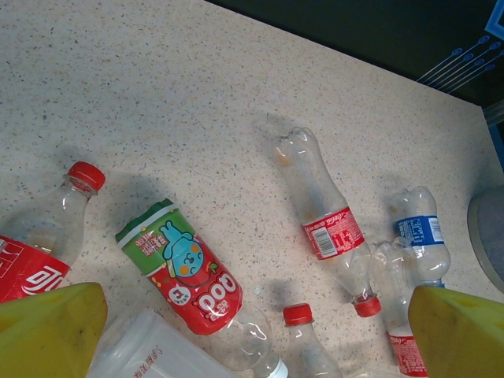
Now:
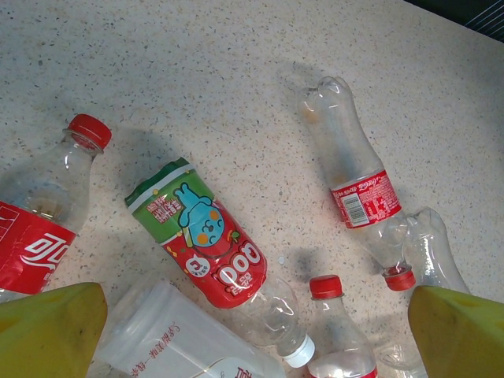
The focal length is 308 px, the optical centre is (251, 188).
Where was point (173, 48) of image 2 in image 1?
[161, 103]
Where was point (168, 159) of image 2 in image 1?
[154, 200]
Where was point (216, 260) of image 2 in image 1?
[196, 289]
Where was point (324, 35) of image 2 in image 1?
[293, 91]
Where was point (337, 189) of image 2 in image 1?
[308, 224]
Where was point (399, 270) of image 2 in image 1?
[366, 297]
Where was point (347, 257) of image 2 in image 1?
[319, 288]
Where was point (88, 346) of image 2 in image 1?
on the gripper
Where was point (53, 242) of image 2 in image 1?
[51, 274]
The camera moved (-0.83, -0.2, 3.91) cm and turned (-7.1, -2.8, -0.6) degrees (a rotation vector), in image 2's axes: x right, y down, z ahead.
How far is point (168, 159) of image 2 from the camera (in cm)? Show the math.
In image 1: (154, 200)
Lens distortion: small
Without the rotation = (154, 200) rotated by (7.1, 2.8, 0.6) degrees = (170, 161)
Parallax in x = 170 − 168 = 2 px, too small to triangulate
Depth by eye ≈ 29.4 cm
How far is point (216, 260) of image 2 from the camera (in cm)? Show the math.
In image 1: (196, 289)
Lens distortion: small
Without the rotation = (196, 289) rotated by (7.1, 2.8, 0.6) degrees = (212, 247)
Parallax in y = 247 − 260 = -13 px
Pixels from centre = 247 − 188 = 59 px
Depth = (focal length × move down − pixels from centre × move ahead) / parallax = (308 × (-0.2) − 59 × 3.91) / (-13) = (-61.6 − 230.69) / (-13) = -292.29 / (-13) = 22.5 cm
